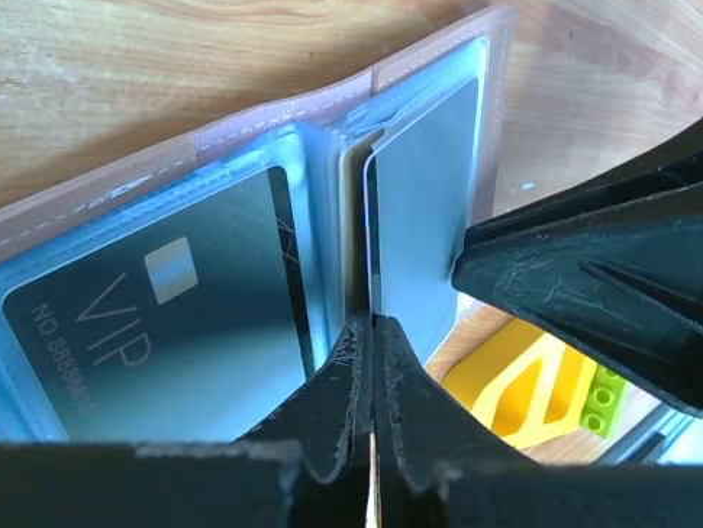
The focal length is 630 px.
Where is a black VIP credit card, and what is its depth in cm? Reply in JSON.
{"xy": [161, 328], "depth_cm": 11.7}
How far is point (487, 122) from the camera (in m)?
0.178
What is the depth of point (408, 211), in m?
0.156
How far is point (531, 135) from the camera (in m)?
0.218
